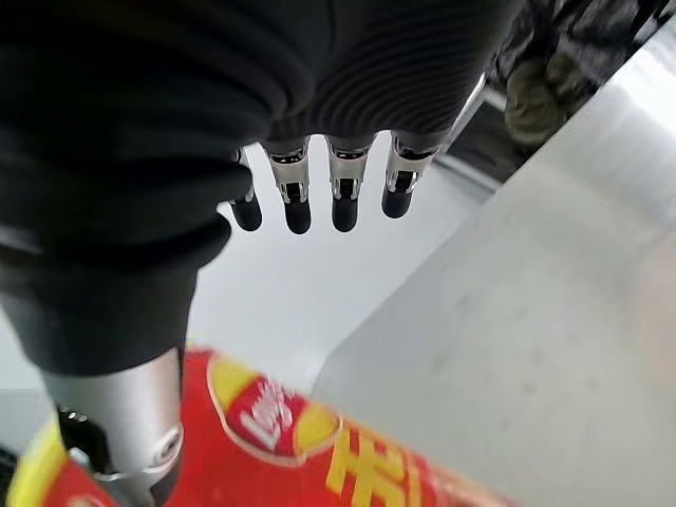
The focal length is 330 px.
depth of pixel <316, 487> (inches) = 4
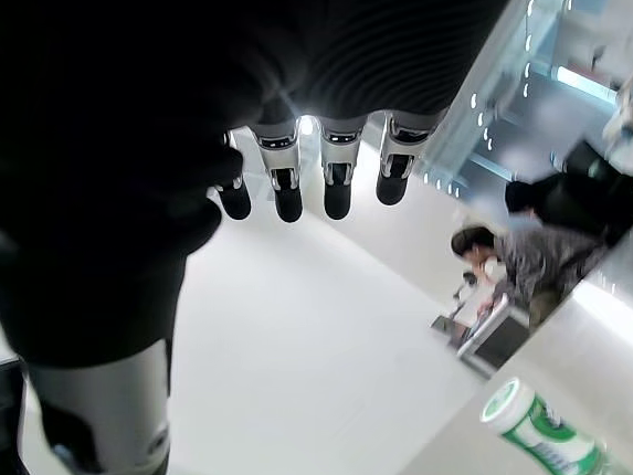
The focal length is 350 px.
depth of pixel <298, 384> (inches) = 42
